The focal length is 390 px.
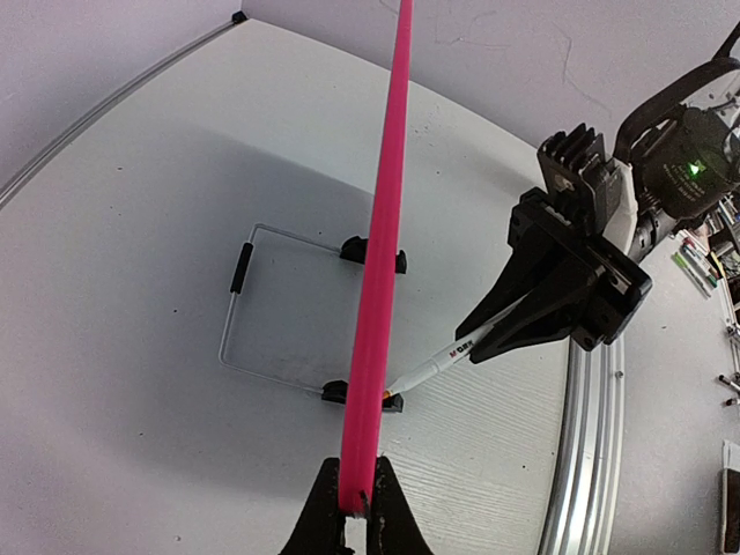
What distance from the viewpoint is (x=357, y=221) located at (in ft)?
1.53

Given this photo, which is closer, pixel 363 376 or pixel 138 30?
pixel 363 376

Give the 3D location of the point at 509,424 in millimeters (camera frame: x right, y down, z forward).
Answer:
(159, 165, 378)

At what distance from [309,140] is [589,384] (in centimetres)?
49.1

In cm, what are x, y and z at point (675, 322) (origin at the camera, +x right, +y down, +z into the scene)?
(57.4, 9.4, 55.3)

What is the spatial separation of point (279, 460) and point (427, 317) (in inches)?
8.44

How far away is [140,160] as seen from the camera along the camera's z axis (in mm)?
426

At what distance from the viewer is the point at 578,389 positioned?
41.9cm

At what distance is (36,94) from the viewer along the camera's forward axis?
35.4 cm

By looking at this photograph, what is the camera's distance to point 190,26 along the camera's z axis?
23.23 inches

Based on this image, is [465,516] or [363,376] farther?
[465,516]

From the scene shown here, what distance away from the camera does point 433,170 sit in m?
0.55

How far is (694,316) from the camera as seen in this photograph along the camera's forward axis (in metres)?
0.59

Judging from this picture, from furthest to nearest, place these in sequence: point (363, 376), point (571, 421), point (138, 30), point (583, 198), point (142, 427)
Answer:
point (138, 30) → point (571, 421) → point (142, 427) → point (583, 198) → point (363, 376)

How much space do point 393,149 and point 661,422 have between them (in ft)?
1.97

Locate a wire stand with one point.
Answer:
[242, 268]

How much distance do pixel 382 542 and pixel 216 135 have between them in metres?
0.52

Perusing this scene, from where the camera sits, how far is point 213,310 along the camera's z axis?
35.9cm
